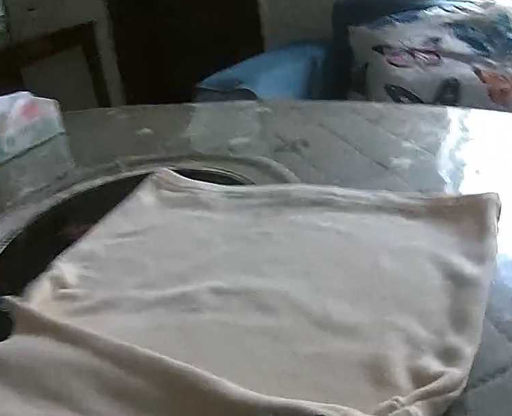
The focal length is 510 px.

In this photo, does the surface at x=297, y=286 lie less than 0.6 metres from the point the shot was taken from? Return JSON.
{"estimate": true}
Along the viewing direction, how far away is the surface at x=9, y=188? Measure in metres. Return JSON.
{"estimate_m": 0.543}
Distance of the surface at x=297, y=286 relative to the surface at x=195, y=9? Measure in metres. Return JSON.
{"estimate_m": 2.460}
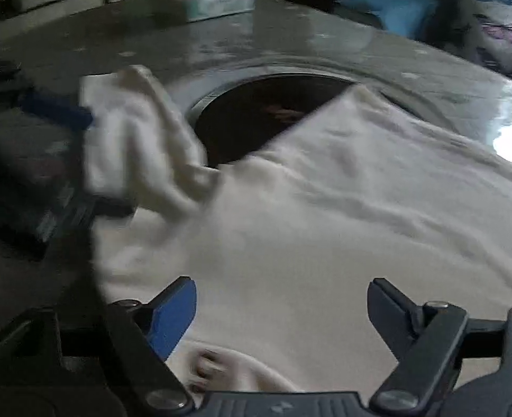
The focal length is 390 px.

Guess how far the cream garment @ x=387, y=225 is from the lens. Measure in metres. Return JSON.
{"estimate_m": 0.252}
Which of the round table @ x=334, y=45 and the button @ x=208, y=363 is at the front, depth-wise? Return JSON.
{"estimate": "button"}
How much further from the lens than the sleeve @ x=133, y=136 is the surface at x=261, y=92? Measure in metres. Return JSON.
{"estimate_m": 0.080}
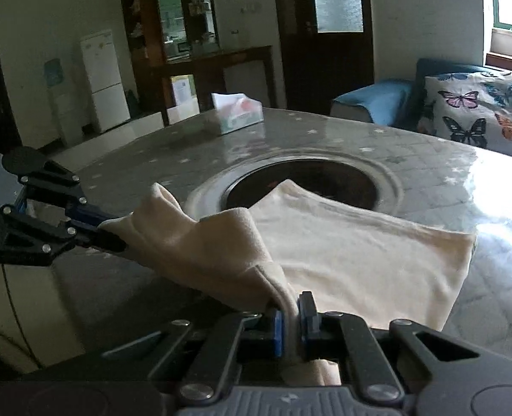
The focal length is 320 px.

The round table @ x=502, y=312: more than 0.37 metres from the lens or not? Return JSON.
{"estimate": false}
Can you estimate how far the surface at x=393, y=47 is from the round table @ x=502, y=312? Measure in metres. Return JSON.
{"estimate_m": 2.085}
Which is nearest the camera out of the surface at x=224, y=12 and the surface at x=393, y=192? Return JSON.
{"estimate": "surface at x=393, y=192"}
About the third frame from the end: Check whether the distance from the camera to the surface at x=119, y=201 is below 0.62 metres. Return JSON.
{"estimate": true}
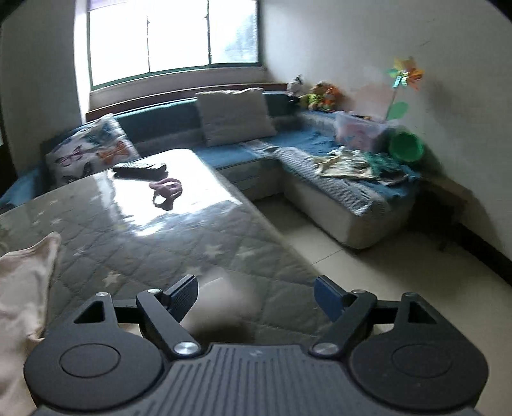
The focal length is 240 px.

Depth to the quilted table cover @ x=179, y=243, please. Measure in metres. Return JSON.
{"estimate_m": 0.289}
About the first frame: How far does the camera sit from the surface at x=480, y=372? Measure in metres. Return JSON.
{"estimate_m": 0.204}
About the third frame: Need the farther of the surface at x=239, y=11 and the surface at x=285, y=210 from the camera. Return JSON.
{"estimate": "surface at x=239, y=11"}
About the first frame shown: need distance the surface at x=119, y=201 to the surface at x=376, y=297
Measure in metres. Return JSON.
{"estimate_m": 0.272}
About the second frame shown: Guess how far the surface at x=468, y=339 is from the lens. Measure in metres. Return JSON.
{"estimate_m": 0.078}
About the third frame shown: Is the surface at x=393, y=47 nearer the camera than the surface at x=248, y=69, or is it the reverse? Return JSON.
{"estimate": "surface at x=393, y=47"}
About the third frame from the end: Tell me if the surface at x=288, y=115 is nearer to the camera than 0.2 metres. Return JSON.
{"estimate": false}
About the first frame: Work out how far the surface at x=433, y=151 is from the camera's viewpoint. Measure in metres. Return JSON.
{"estimate_m": 0.447}
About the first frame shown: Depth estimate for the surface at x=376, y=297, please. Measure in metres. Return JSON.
{"estimate_m": 0.255}
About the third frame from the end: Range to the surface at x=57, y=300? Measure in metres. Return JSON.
{"estimate_m": 0.206}
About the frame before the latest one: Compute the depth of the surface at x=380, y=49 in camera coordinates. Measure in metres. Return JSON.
{"estimate_m": 1.869}
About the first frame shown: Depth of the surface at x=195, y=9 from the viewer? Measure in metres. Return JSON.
{"estimate_m": 2.463}
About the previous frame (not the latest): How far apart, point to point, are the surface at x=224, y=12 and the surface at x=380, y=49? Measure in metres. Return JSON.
{"estimate_m": 1.647}
